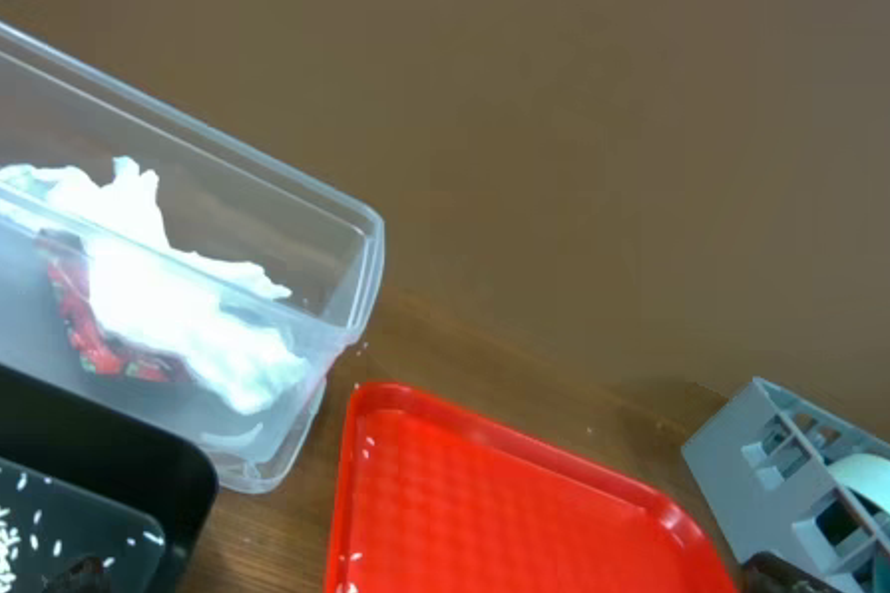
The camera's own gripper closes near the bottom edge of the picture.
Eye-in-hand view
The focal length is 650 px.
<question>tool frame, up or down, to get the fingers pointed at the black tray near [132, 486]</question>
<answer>Down.</answer>
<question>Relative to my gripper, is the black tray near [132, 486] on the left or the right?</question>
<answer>Left.</answer>
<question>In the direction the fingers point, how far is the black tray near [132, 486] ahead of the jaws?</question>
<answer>Around 15.7 centimeters.</answer>
